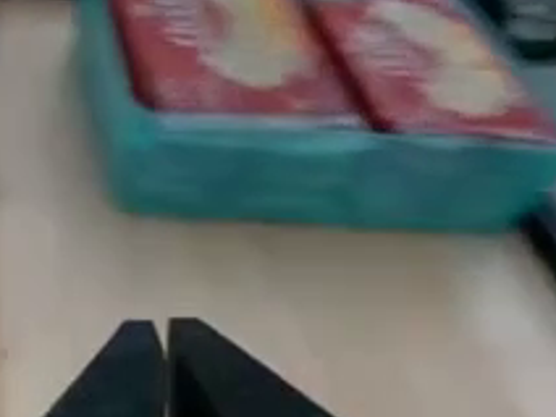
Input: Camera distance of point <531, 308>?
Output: 18.6 inches
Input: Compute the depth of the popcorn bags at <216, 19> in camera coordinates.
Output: 17.8 inches
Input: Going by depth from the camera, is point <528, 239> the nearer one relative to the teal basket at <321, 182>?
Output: nope
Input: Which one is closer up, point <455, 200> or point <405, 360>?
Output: point <405, 360>
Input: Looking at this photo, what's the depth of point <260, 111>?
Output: 16.1 inches
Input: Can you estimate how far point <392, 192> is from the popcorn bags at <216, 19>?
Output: 5.0 inches
